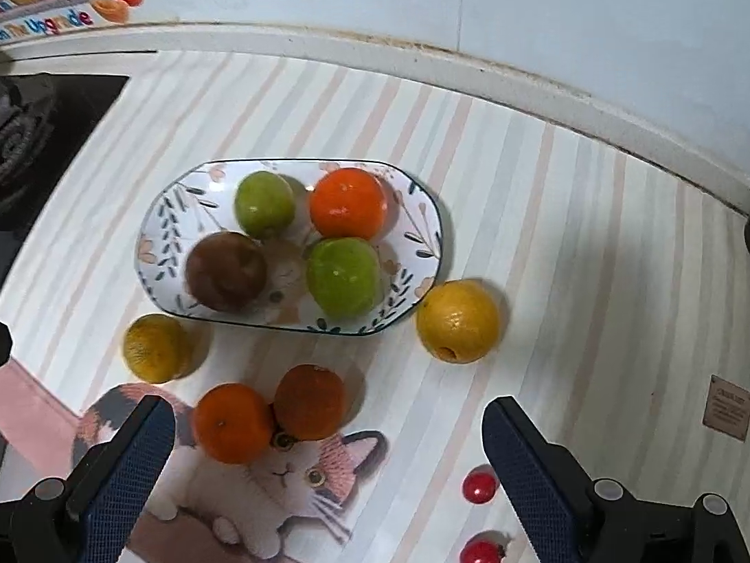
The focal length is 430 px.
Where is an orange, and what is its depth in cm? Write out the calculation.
Location: (348, 203)
Edges: (309, 200), (388, 205)
Apparent span = √((388 - 309)² + (205 - 200)²) = 79 px
True span ≈ 6.3 cm
Distance from the camera = focal length · true span / apparent span = 430 · 6.3 / 79 = 34.3 cm
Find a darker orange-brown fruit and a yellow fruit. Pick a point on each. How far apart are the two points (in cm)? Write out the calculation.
Darker orange-brown fruit: at (310, 403), depth ≈ 28.8 cm
Yellow fruit: at (458, 320), depth ≈ 28.0 cm
Offset in the image plane ≈ 11.6 cm
Depth offset = 28.8 - 28.0 = 0.8 cm
Distance = √(offset in the image plane² + depth offset²) = √(11.6² + 0.8²) = 11.6 cm
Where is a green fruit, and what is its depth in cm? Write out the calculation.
Location: (264, 205)
Edges: (256, 171), (273, 236)
Apparent span = √((273 - 256)² + (236 - 171)²) = 67 px
True span ≈ 5.8 cm
Distance from the camera = focal length · true span / apparent span = 430 · 5.8 / 67 = 37.2 cm
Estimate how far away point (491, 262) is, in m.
0.349
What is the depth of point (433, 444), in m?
0.308
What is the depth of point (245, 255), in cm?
32.4
